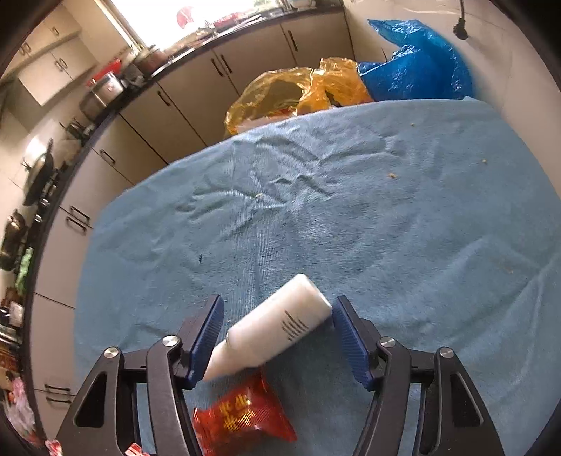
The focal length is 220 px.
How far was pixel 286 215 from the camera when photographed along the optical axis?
6.73 inches

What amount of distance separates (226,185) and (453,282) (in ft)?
0.711

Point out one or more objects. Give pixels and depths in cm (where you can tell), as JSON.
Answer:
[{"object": "crumpled red snack wrapper", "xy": [242, 417], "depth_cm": 9.2}, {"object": "blue cloth", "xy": [385, 228], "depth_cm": 14.0}, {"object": "blue plastic bag", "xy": [414, 63]}, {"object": "yellow plastic bag", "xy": [280, 91], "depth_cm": 56.3}, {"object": "white plastic bottle", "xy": [280, 322], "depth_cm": 10.7}]

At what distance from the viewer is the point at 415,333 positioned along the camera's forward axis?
0.344 feet

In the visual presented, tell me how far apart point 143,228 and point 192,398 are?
0.203 meters

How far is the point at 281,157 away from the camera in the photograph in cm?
20.1

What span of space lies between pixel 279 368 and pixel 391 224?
12.6cm

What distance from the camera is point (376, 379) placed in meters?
0.059

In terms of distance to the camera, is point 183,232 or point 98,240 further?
point 98,240

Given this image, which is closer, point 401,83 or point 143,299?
point 143,299

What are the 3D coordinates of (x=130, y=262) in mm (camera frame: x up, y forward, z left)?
(-24, 217, 177)

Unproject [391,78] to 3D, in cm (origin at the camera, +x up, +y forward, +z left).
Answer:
(33.5, 29.4, -23.6)

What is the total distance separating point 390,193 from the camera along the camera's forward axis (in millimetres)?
149

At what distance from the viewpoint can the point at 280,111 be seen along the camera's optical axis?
61.2 cm

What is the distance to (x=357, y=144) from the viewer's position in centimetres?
18.0

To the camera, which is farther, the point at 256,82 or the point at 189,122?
the point at 189,122

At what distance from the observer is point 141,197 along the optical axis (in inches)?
10.57

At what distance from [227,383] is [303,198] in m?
0.155
